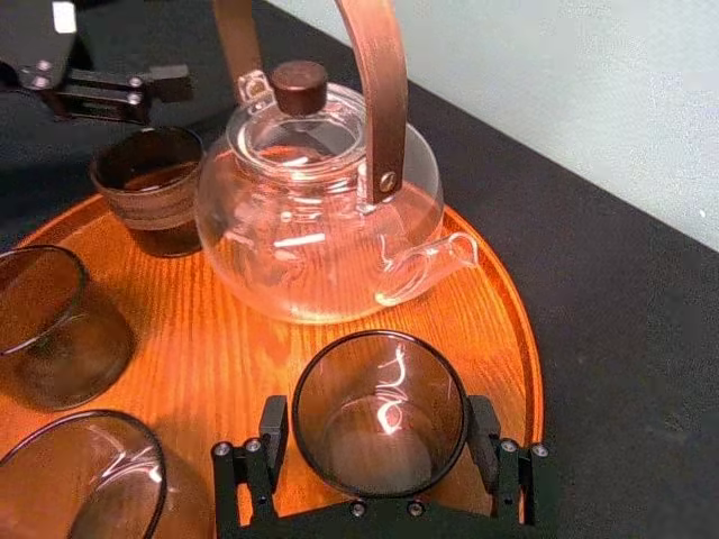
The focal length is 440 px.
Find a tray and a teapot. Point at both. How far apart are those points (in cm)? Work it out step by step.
Tray: at (208, 362), depth ~ 24.9 cm
Teapot: at (320, 204), depth ~ 21.0 cm
Difference in the image plane ~ 10.6 cm
Depth difference = 24.9 - 21.0 = 3.9 cm
Straight-line distance = sqrt(difference in the image plane**2 + depth difference**2) = sqrt(10.6**2 + 3.9**2) = 11.3 cm
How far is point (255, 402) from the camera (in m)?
0.23
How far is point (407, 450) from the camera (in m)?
0.20
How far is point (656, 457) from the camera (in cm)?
21.0
